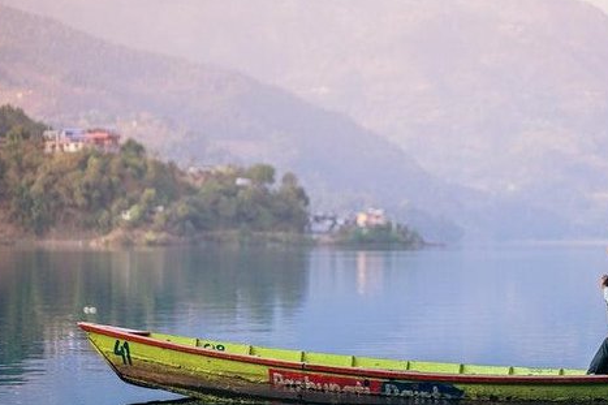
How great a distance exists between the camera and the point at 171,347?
31135 mm

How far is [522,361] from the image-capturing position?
4434 cm

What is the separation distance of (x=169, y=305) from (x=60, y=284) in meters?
14.9

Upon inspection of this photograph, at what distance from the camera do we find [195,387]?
31.3 meters

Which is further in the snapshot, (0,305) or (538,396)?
(0,305)

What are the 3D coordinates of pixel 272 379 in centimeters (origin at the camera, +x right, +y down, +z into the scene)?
(-62, 353, 3069)

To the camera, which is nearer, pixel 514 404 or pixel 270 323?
pixel 514 404

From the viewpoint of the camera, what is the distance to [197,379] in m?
31.3

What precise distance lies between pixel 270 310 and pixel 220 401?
32728 mm

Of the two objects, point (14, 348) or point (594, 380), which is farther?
point (14, 348)

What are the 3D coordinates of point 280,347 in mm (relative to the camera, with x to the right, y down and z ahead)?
(-723, 4460, 47535)

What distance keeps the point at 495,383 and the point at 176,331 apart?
23529 millimetres

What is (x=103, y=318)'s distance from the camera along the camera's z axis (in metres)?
56.2

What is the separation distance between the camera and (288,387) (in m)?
30.7

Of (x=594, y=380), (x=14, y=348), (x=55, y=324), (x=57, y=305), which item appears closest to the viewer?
(x=594, y=380)

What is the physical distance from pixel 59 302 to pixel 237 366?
3384 centimetres

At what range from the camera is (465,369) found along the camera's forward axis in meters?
31.0

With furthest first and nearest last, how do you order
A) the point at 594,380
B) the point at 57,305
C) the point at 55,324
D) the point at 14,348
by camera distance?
1. the point at 57,305
2. the point at 55,324
3. the point at 14,348
4. the point at 594,380

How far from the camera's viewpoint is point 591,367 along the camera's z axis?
30145mm

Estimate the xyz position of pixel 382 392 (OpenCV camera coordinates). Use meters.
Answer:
(1.53, 3.73, 30.12)

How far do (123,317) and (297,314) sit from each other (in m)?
8.40

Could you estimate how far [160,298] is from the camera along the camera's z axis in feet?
227

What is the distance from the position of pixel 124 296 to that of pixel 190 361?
129ft
